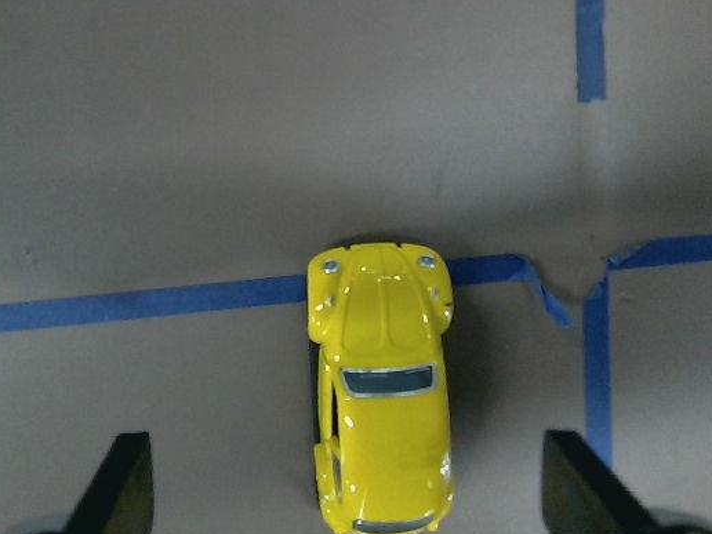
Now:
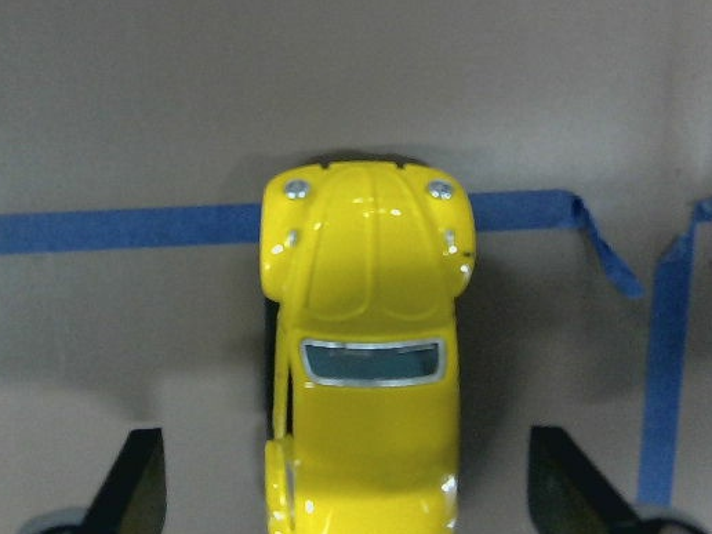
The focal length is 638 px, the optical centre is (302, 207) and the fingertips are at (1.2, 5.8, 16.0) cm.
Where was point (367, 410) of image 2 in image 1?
[387, 413]
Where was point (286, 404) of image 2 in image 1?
[331, 414]
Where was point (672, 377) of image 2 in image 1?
[603, 382]
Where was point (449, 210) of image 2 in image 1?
[433, 274]
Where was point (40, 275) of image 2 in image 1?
[148, 334]
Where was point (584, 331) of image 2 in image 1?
[536, 352]
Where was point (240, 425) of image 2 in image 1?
[295, 435]
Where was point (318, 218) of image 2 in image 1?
[346, 285]
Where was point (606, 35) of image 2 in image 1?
[533, 148]
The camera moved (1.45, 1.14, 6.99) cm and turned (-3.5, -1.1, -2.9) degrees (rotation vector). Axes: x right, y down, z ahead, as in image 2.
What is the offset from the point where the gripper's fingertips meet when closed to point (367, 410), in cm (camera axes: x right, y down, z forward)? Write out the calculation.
In image 1: (387, 413)
Lens distortion: small
Corrected for the turn = (387, 413) rotated by (3.5, 1.1, 2.9) degrees = (388, 375)
Shift in y = 375 - 410 = -35 px
Pixels from centre = 375 - 207 = 168 px
Depth = (focal length * move down - pixels from centre * move ahead) / shift = (638 * 1.14 - 168 * 6.99) / (-35) = (727.32 - 1174.32) / (-35) = -447 / (-35) = 12.8 cm
Right of the camera = (x - centre x) * depth / focal length = (367 - 302) * 12.8 / 638 = 1.3 cm
Down from the camera = (y - centre y) * depth / focal length = (410 - 207) * 12.8 / 638 = 4.1 cm
From the fingertips = (right, down, depth) - fingertips = (1.3, 4.1, 12.8) - (1.2, 5.8, 16.0) = (0.1, -1.7, -3.2) cm
Would the fingertips close on that exact spot? no
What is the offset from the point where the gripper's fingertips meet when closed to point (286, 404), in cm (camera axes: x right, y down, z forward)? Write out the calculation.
In image 1: (331, 414)
Lens distortion: small
Corrected for the turn = (331, 414) rotated by (3.5, 1.1, 2.9) degrees = (333, 373)
Shift in x = 333 - 286 = 47 px
Pixels from centre = 333 - 302 = 31 px
Depth = (focal length * move right - pixels from centre * move ahead) / shift = (638 * 1.45 - 31 * 6.99) / 47 = (925.1 - 216.69) / 47 = 708.41 / 47 = 15.1 cm
Right of the camera = (x - centre x) * depth / focal length = (286 - 302) * 15.1 / 638 = -0.4 cm
Down from the camera = (y - centre y) * depth / focal length = (404 - 207) * 15.1 / 638 = 4.7 cm
From the fingertips = (right, down, depth) - fingertips = (-0.4, 4.7, 15.1) - (1.2, 5.8, 16.0) = (-1.6, -1.1, -0.9) cm
Would the fingertips close on that exact spot? maybe
